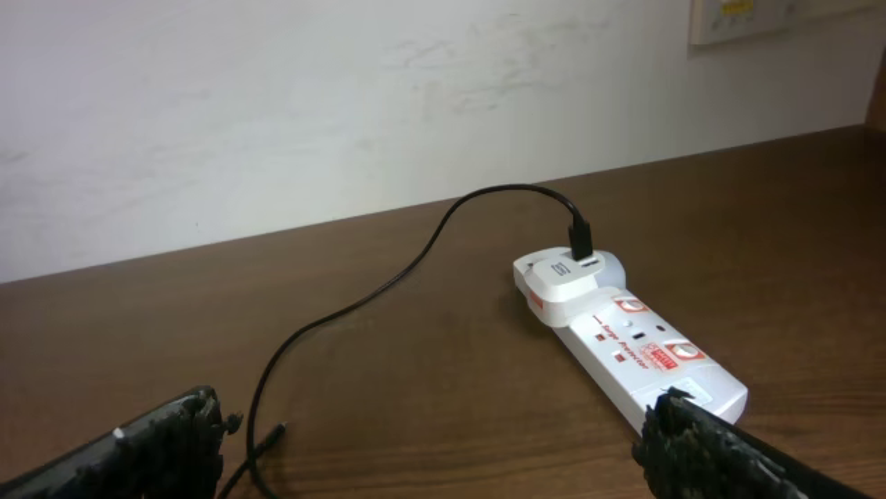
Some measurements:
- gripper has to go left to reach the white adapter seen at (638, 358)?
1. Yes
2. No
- 2
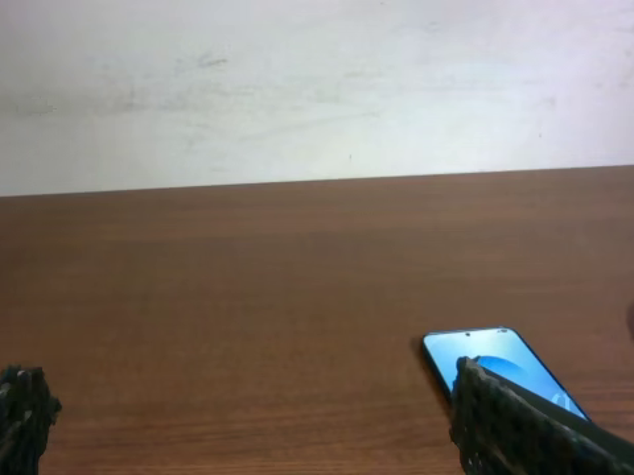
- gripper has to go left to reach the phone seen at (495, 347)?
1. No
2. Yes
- 1
